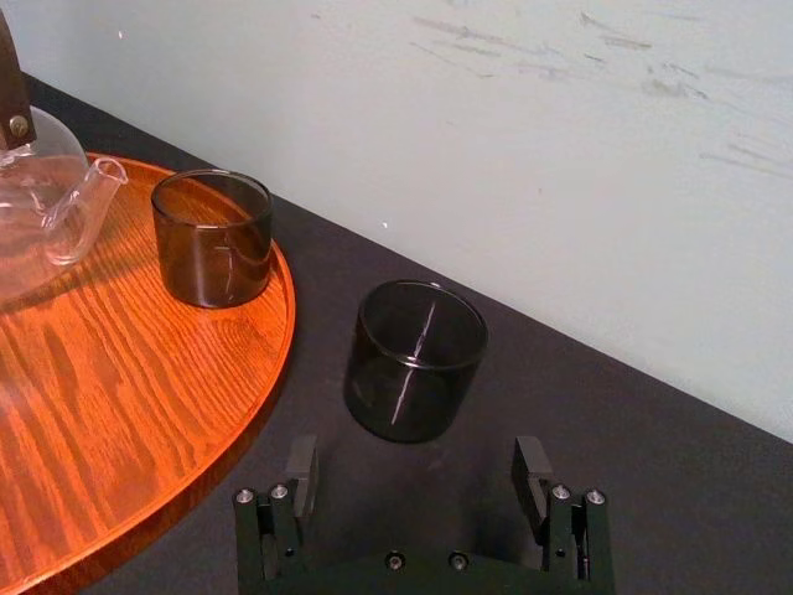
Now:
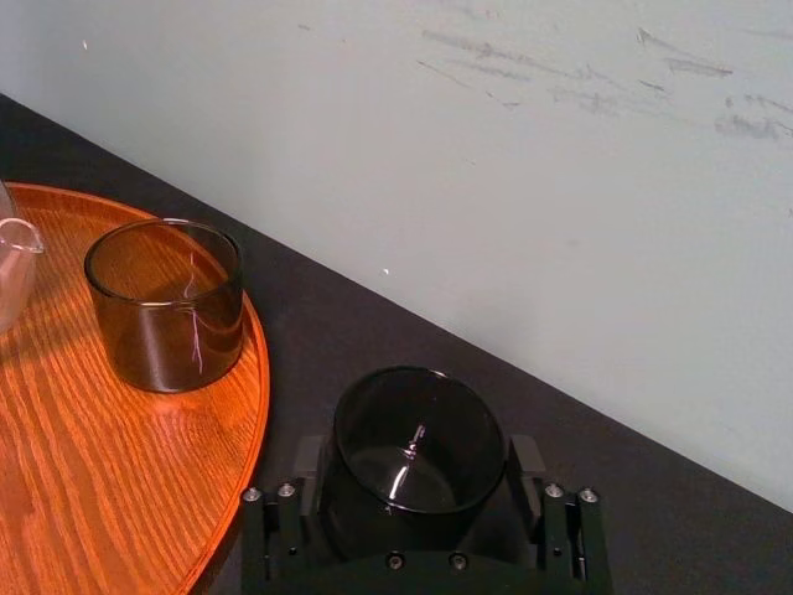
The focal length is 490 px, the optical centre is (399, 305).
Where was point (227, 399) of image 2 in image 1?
[260, 314]
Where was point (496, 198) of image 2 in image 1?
[475, 155]
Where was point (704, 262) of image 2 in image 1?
[639, 199]
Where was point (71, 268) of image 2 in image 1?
[123, 218]
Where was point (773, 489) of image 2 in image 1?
[702, 389]
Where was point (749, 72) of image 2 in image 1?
[662, 46]
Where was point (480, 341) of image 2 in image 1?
[465, 280]
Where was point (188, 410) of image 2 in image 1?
[230, 321]
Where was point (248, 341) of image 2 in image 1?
[273, 274]
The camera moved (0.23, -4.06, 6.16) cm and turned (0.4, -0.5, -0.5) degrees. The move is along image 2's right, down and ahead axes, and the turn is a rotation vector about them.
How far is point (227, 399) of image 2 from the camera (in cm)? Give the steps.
In image 1: (260, 314)
Lens distortion: small
With the camera's turn undone = (260, 314) rotated by (-0.4, 0.5, 0.5) degrees = (265, 316)
Disparity in y = 316 - 399 = -83 px
Pixels from centre = 316 - 305 = 11 px
Depth = (focal length * move down - pixels from centre * move ahead) / disparity = (490 * (-4.06) - 11 * 6.16) / (-83) = (-1989.4 - 67.76) / (-83) = -2057.16 / (-83) = 24.8 cm
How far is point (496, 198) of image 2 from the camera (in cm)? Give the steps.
In image 1: (475, 155)
Lens distortion: small
With the camera's turn undone = (475, 155) rotated by (-0.4, 0.5, 0.5) degrees = (481, 159)
Disparity in y = 159 - 198 = -39 px
Pixels from centre = 159 - 305 = -146 px
Depth = (focal length * move down - pixels from centre * move ahead) / disparity = (490 * (-4.06) - (-146) * 6.16) / (-39) = (-1989.4 - (-899.36)) / (-39) = -1090.04 / (-39) = 27.9 cm
